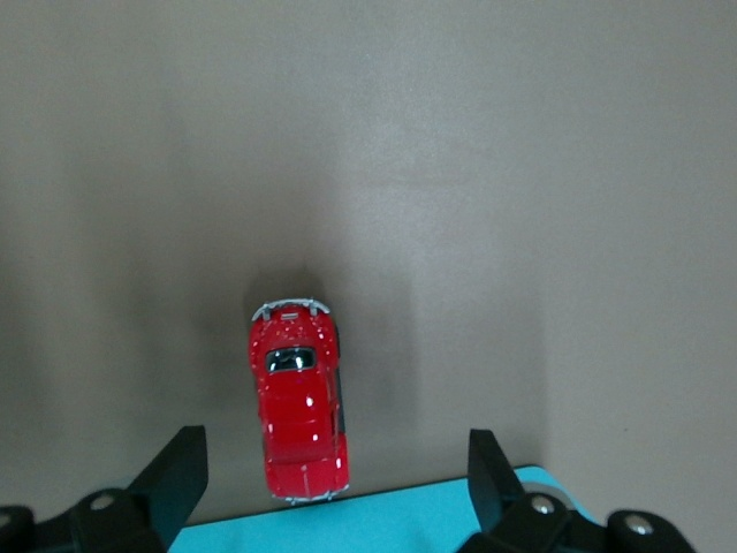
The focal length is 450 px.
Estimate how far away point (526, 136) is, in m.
0.235
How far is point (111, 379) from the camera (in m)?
0.240
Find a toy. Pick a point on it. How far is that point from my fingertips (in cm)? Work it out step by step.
Where the fingertips would meet: pixel (341, 440), depth: about 16.4 cm
Toy: pixel (293, 340), depth: about 21.9 cm
Forward = object depth - fingertip depth = 21.9 - 16.4 = 5.5 cm
Right of the fingertips: about -2.7 cm
Down from the fingertips: about -2.9 cm
Straight-line distance = sqrt(forward^2 + right^2 + down^2) = sqrt(5.5^2 + (-2.7)^2 + (-2.9)^2) = 6.8 cm
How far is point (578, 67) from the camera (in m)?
0.231
